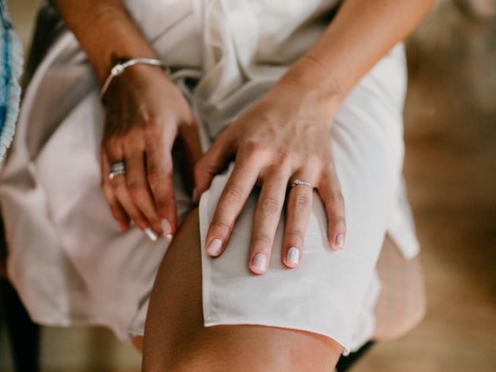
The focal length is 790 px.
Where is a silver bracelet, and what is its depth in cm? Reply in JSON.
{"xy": [128, 64], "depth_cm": 70.5}
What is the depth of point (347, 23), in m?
0.70
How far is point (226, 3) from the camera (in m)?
0.70
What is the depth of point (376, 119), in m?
0.72
